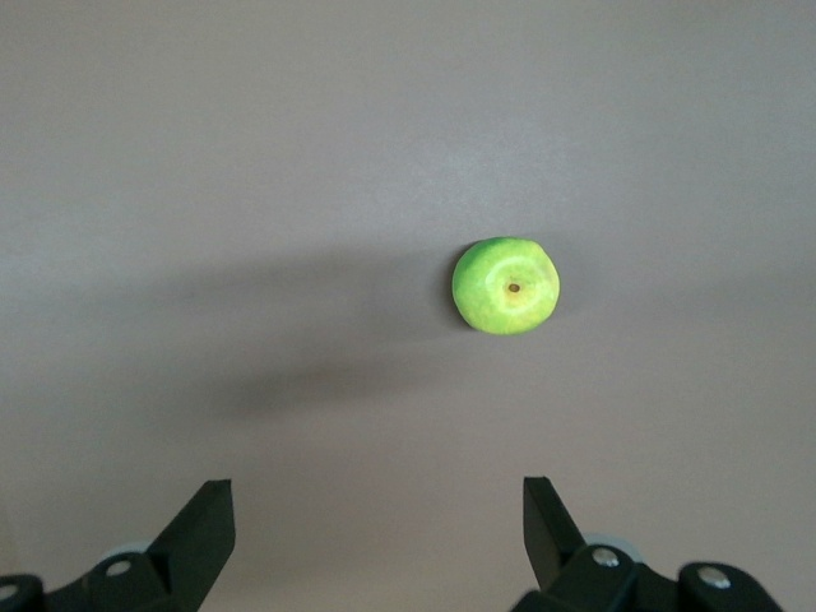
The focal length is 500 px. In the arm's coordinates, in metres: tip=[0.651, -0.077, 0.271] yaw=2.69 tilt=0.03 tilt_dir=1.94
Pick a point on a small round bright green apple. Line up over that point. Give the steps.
Small round bright green apple: at (505, 283)
Where the gripper would land: (387, 332)
Gap right in the picture ≈ 0.090 m
Gap up in the picture ≈ 0.047 m
Picture right, in the arm's axes = (cos(yaw), sin(yaw)) = (cos(2.69), sin(2.69)) = (-0.900, 0.436)
Picture up, in the arm's axes = (-sin(yaw), cos(yaw)) = (-0.436, -0.900)
Move = gap right × picture right + gap up × picture up = 0.090 × (-0.900, 0.436) + 0.047 × (-0.436, -0.900) = (-0.101, -0.003) m
Target = tip + move = (0.651, -0.077) + (-0.101, -0.003) = (0.550, -0.080) m
Distance to move = √((-0.101)² + (-0.003)²) = 0.101 m
Already lined up (within 0.02 m)? 0.101 ≥ 0.02, so no
